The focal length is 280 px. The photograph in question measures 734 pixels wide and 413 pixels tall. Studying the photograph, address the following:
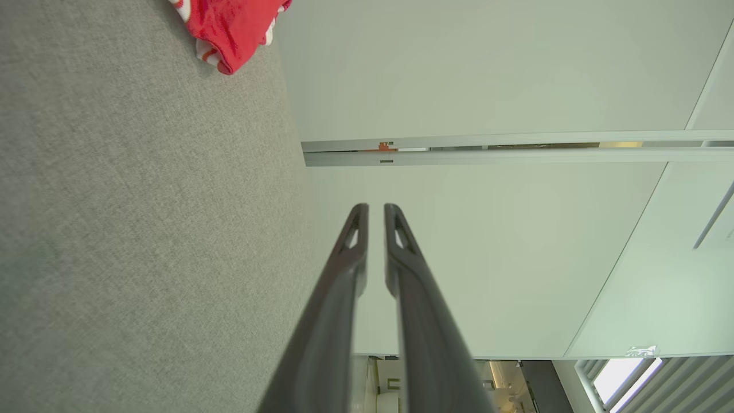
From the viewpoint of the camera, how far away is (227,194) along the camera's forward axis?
227 mm

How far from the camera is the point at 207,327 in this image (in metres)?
0.20

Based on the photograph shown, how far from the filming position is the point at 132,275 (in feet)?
0.48

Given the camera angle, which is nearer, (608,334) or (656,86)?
(656,86)

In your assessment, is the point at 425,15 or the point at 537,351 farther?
the point at 537,351

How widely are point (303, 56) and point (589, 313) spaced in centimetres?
137.4

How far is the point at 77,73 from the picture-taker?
119mm

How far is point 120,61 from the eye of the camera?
0.14 meters

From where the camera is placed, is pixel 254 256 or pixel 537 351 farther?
pixel 537 351

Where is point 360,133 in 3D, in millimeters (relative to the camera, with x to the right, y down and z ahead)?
(-13, -162, 722)

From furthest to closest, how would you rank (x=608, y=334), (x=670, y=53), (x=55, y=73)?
(x=608, y=334), (x=670, y=53), (x=55, y=73)

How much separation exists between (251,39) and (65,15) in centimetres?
10.7

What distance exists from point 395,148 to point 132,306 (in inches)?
25.67

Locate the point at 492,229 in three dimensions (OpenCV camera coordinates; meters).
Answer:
(0.393, 0.102, 0.861)

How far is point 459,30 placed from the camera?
58.3cm

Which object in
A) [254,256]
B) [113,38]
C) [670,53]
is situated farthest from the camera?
[670,53]

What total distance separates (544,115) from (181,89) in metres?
0.74

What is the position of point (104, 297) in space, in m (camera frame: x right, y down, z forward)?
(-0.130, 0.050, 0.133)

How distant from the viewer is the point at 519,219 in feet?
2.75

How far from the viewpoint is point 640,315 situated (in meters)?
1.09

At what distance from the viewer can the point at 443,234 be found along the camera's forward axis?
2.900 ft

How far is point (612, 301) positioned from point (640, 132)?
2.395 ft

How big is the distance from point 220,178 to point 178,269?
0.244 feet
